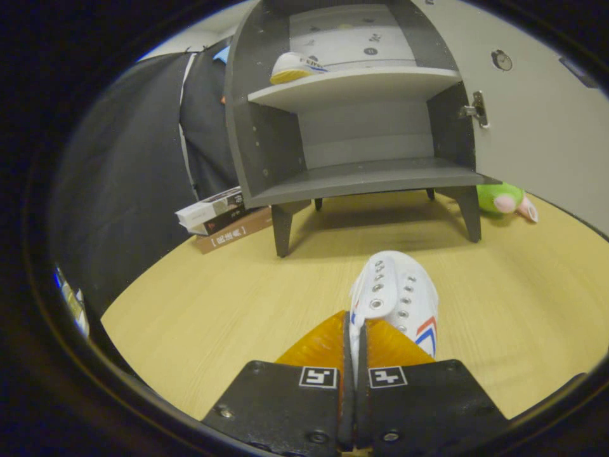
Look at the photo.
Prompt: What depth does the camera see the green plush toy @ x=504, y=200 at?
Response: roughly 239 mm

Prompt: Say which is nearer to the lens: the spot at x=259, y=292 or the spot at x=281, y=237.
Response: the spot at x=259, y=292

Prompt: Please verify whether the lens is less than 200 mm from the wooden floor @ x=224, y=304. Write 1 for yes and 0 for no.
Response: 0

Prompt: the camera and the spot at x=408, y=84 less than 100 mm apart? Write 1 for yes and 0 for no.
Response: 0

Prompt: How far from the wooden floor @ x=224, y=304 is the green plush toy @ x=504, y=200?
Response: roughly 536 mm

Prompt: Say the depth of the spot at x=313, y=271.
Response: roughly 313 mm

